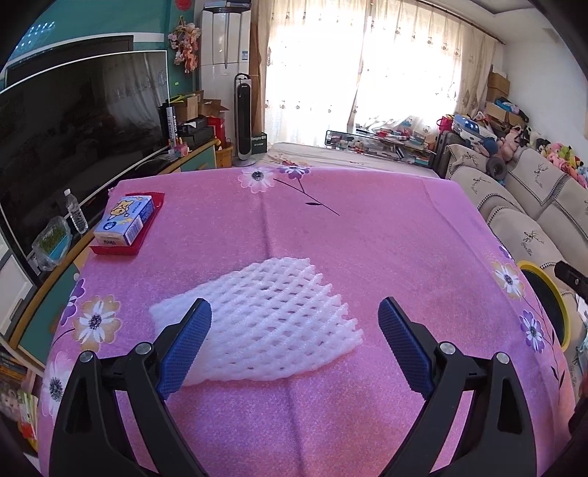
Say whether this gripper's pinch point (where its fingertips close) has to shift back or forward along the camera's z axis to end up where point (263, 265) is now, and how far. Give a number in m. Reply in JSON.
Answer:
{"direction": "forward", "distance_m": 0.049}

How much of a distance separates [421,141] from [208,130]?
7.237ft

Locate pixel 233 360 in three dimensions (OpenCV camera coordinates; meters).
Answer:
(-0.036, 0.072, 0.121)

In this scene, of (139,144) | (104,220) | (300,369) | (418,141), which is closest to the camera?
(300,369)

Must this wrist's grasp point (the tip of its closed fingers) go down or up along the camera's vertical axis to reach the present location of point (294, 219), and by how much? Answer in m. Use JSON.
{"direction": "up", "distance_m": 0.060}

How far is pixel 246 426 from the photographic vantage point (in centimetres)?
10.1

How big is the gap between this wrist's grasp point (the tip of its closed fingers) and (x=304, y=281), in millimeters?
44

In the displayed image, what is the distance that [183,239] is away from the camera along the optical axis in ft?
0.737

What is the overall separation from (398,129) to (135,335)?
2.839 meters

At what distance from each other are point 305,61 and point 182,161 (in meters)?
1.801

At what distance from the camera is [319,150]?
213.0cm

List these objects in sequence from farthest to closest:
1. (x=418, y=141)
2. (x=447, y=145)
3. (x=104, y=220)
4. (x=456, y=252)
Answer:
(x=418, y=141)
(x=447, y=145)
(x=456, y=252)
(x=104, y=220)

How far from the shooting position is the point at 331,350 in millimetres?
135

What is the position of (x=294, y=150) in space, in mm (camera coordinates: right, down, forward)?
(25, -890, 2080)

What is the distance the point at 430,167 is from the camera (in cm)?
204.8

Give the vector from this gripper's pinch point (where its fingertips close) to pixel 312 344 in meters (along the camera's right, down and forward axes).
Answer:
(0.014, 0.032, 0.005)

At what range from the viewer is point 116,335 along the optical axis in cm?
13.2

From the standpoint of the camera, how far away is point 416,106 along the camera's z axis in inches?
78.43

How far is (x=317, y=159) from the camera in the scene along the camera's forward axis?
6.259 feet

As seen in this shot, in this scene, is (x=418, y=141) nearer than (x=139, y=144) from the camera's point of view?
No

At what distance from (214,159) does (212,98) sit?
0.717 m

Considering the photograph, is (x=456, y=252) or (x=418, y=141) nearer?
(x=456, y=252)

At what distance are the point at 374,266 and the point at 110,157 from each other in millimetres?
1560

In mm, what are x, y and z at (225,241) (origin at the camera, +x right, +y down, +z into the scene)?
(-68, 0, 225)

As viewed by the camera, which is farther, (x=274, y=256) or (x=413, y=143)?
(x=413, y=143)

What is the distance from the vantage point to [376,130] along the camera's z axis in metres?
2.274

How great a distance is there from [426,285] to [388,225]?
9.5 centimetres
